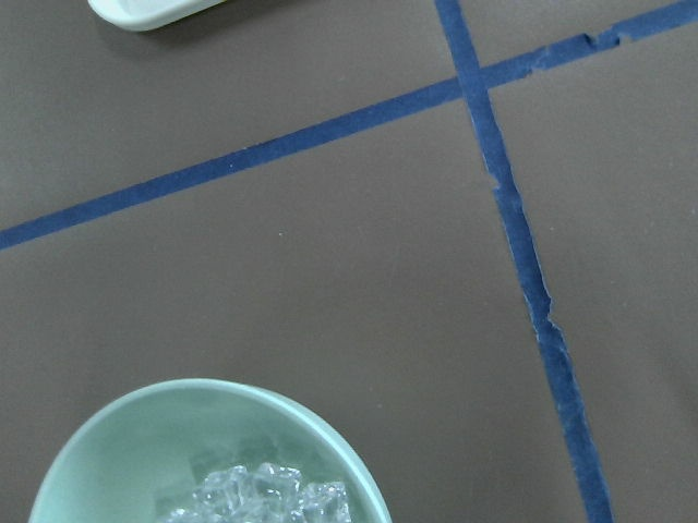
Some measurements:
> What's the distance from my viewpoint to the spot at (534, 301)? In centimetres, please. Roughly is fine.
about 20 centimetres
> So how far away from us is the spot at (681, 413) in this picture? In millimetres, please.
about 186 millimetres
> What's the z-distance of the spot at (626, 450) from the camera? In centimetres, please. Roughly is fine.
about 19 centimetres
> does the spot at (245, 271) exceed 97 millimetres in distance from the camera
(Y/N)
Y
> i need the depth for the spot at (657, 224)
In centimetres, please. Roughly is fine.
about 19 centimetres
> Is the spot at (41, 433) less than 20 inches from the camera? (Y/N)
Y
